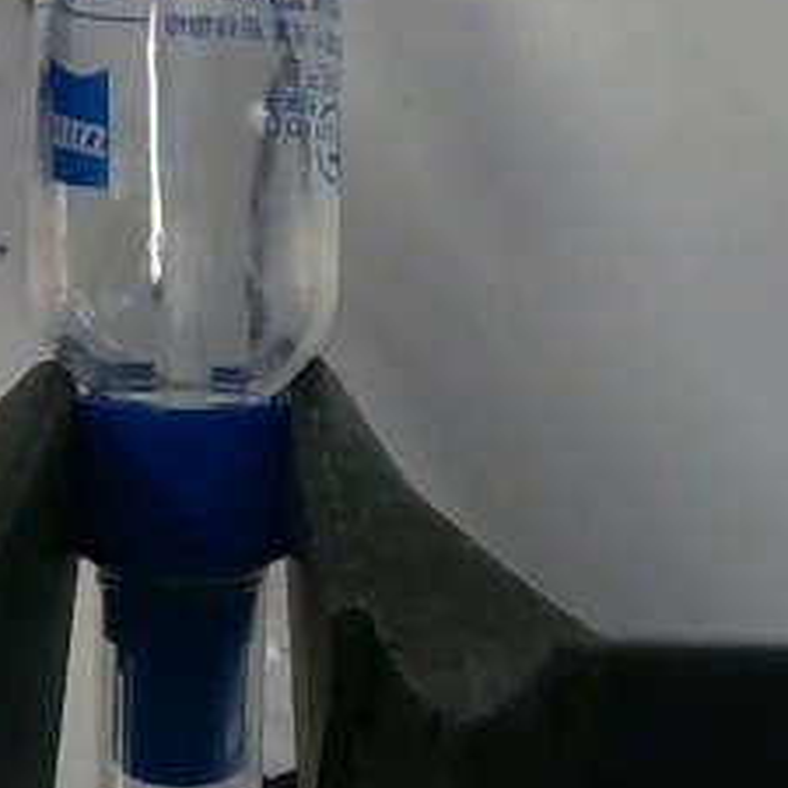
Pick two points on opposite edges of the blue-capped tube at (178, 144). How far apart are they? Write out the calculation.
True size ≈ 2.9 cm
Edges: (40, 143), (338, 147)
Size in the image = √((338 - 40)² + (147 - 143)²) = 298 px
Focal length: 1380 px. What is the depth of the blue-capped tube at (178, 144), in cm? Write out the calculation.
Depth = focal length × true size / size in the image = 1380 × 2.9 / 298 = 13.4 cm
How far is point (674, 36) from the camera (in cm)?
32.6
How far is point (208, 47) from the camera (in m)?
0.130
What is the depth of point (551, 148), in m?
0.340
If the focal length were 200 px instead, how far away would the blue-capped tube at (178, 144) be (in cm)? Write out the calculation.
Depth = focal length × true size / size in the image = 200 × 2.9 / 298 = 1.9 cm
